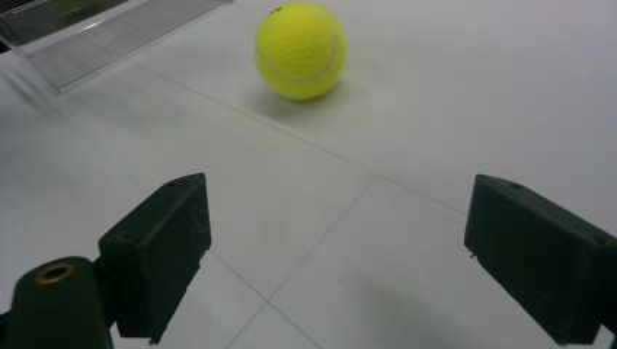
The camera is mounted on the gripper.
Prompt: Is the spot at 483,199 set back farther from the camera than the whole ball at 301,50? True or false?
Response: False

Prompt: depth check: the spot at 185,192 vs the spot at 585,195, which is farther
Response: The spot at 585,195

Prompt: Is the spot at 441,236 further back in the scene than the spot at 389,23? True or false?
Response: False

